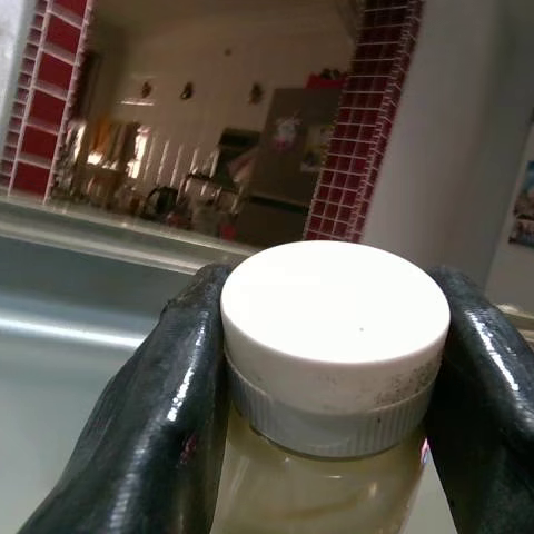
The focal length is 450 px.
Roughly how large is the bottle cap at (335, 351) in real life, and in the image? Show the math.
True size ≈ 3.9 cm
Endpoints: (335, 241), (335, 456)
Size in pixels = 456 - 241 = 215 px
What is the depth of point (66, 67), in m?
0.68
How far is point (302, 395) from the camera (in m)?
0.06
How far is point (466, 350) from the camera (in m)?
0.07
